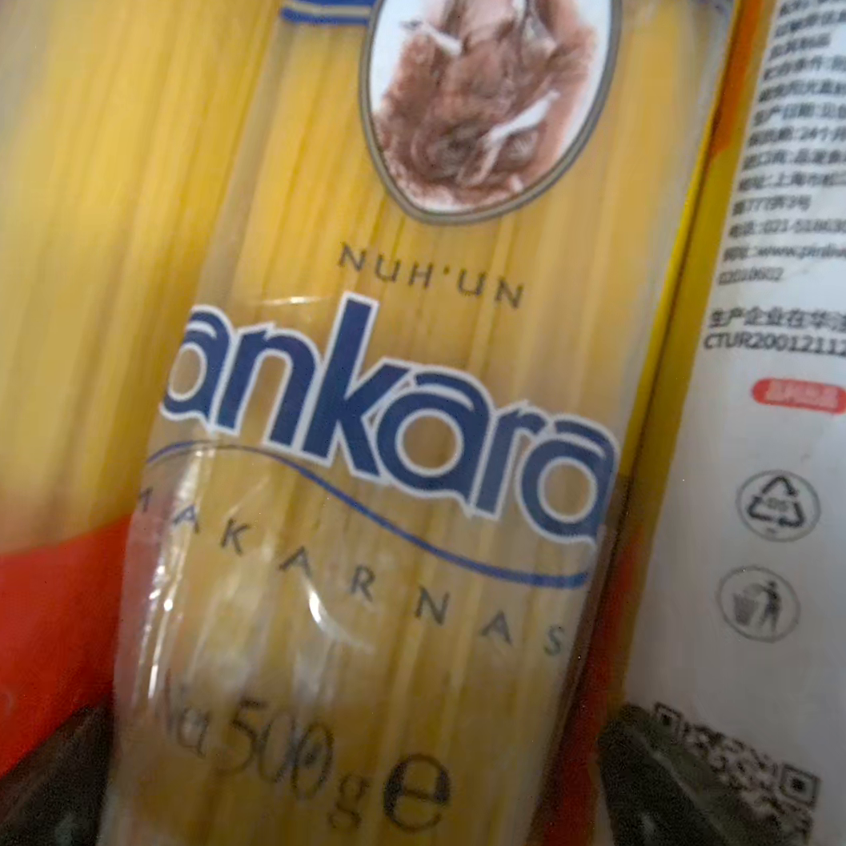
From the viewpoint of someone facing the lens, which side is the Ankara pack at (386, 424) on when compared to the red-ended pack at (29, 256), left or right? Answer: left
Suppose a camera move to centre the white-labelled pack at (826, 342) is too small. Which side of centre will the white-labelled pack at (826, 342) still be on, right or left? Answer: right
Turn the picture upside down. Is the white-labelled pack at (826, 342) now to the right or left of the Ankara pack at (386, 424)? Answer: left
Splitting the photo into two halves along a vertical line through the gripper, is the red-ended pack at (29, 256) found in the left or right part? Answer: left
